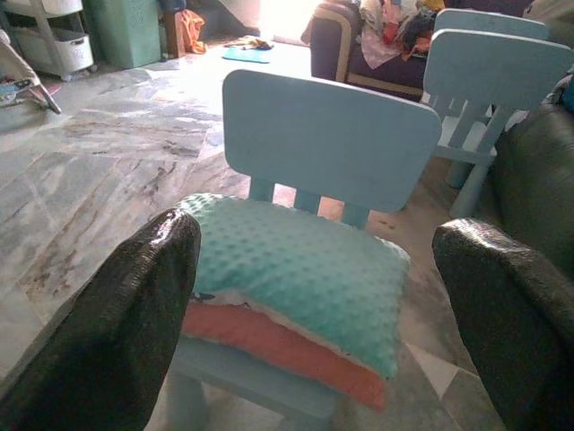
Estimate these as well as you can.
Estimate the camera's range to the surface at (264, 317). Maybe 53.2 centimetres.
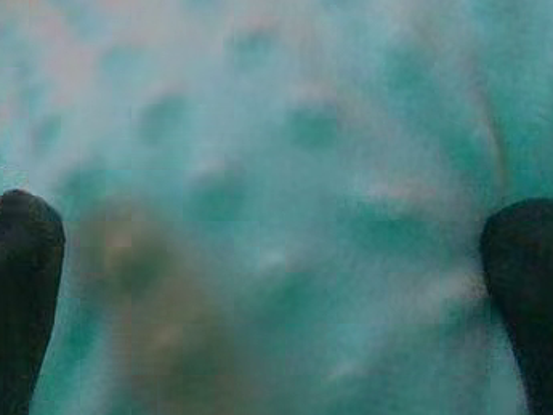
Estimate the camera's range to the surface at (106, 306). Maybe 10.2 centimetres.
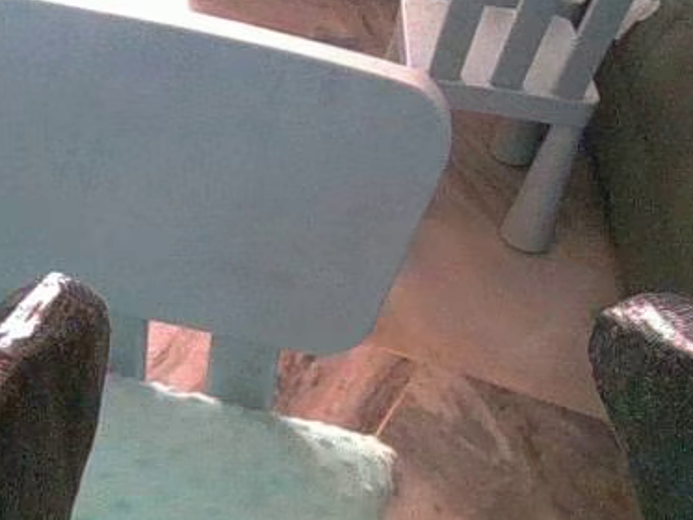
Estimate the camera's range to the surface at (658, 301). Maybe 9.7 centimetres.
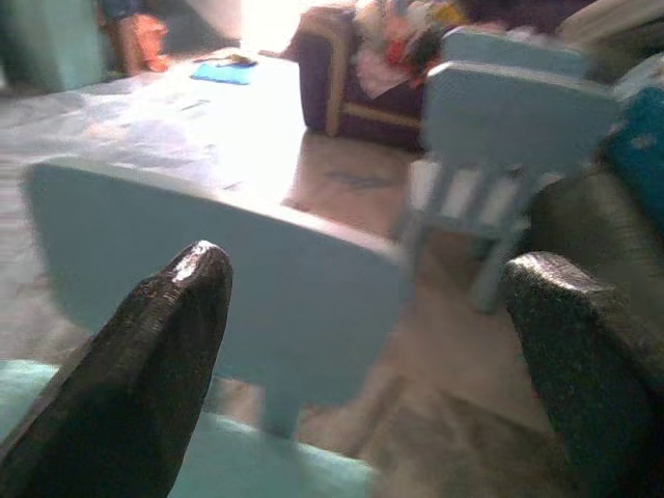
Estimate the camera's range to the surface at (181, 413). Maybe 7.2 centimetres.
